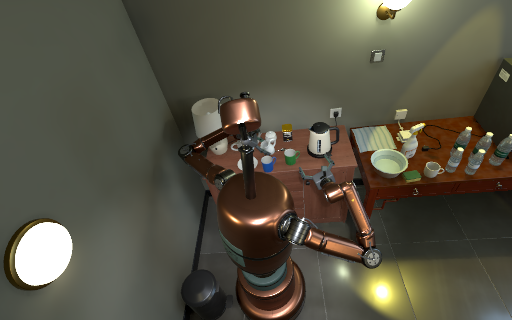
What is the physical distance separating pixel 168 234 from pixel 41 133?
112.8 centimetres

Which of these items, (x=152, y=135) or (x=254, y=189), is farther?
(x=152, y=135)

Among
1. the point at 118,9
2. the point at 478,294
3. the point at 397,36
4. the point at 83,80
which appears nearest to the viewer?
the point at 83,80

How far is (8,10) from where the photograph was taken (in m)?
0.909

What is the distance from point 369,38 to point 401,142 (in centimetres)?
78.6

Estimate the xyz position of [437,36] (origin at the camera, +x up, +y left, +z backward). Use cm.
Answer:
(76.2, -112.0, -171.6)

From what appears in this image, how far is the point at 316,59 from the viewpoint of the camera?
183.3cm

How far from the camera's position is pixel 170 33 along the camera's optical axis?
1.724 m

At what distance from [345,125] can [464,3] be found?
1008 millimetres

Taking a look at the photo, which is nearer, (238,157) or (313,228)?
(313,228)

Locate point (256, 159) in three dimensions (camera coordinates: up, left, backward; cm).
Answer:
(0.4, -0.4, -205.1)

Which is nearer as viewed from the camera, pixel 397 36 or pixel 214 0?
pixel 214 0

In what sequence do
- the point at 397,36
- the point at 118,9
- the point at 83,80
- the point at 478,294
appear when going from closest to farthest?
the point at 83,80
the point at 118,9
the point at 397,36
the point at 478,294

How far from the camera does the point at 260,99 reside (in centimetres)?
206.3

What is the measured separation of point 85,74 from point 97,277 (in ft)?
2.938

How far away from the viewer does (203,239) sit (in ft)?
8.474

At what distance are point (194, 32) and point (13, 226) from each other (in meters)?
1.363

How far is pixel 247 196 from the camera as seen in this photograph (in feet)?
4.220

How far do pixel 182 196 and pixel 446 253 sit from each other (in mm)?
2141

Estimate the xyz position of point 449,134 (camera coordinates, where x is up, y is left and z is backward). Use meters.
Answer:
(0.186, -1.415, -2.033)

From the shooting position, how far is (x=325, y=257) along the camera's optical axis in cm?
230.6

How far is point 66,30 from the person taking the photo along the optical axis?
1.153 meters

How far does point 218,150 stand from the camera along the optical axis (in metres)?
2.110
